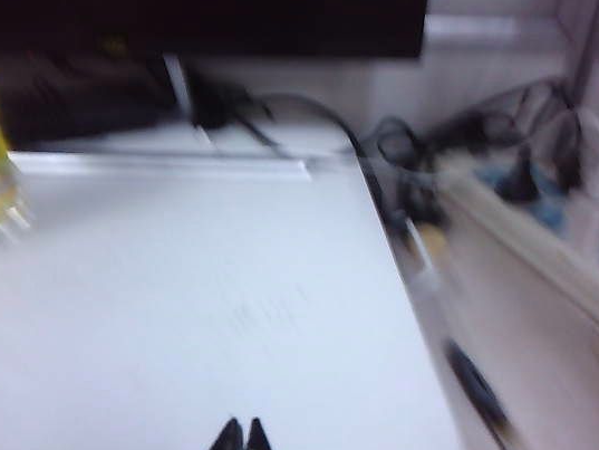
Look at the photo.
Taking depth into account, the spot at (182, 444) and the spot at (37, 111) are 15.1 inches apart.
The z-distance from the camera to the board at (210, 329) is 10.5 inches.
Along the camera's viewing axis, the spot at (324, 414) is 8.8 inches out.
